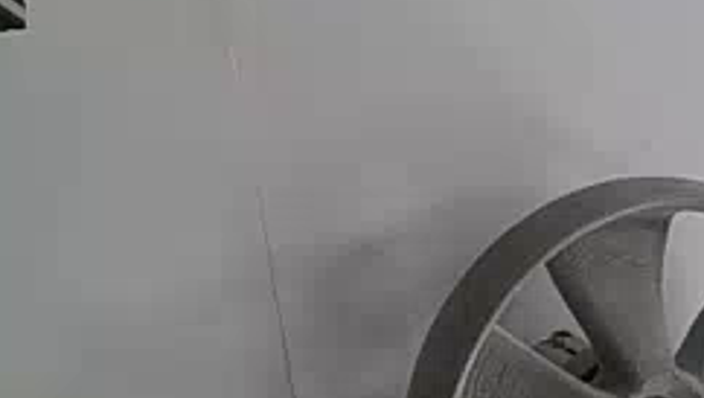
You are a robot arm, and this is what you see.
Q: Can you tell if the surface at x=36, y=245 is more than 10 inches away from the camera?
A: yes
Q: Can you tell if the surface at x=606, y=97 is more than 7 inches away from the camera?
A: yes
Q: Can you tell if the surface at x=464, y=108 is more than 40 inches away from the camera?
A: no
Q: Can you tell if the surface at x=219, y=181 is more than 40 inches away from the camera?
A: no
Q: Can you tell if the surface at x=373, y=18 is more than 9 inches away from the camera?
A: yes
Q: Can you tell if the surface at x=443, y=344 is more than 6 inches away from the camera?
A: yes
